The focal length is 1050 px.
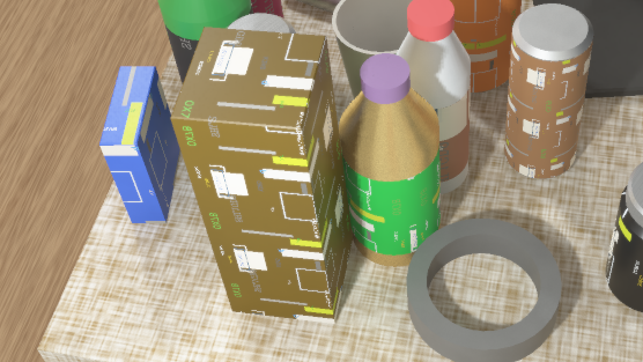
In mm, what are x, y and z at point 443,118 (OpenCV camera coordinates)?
(83, -42, 707)

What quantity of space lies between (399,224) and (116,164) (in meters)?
0.201

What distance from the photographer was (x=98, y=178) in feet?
5.053

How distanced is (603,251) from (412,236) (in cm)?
13.8

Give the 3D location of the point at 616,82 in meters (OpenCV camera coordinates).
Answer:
(0.231, -0.077, 0.811)

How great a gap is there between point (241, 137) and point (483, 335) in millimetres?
220

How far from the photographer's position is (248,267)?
2.225 ft

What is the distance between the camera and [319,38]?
593 mm

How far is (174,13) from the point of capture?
74.4cm

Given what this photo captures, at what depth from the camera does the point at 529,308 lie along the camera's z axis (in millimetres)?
709

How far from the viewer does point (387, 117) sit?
63.6cm

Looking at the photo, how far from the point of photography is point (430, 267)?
0.715 m

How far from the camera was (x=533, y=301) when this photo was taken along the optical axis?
0.712 meters

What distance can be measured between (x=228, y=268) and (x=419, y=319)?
0.425ft
